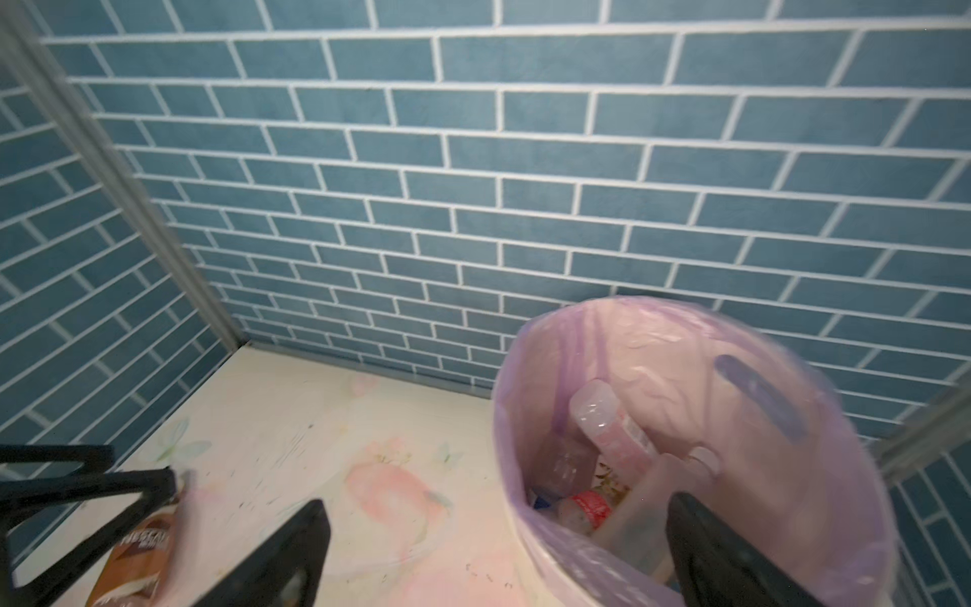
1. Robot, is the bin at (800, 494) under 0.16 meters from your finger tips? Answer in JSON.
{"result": false}
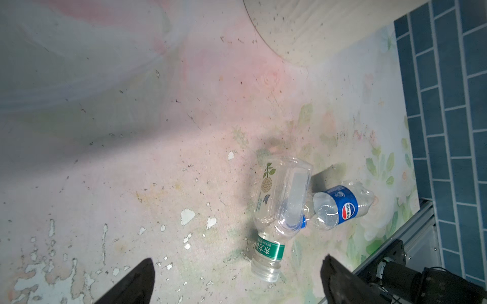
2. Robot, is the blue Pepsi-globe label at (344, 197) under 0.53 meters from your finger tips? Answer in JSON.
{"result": true}
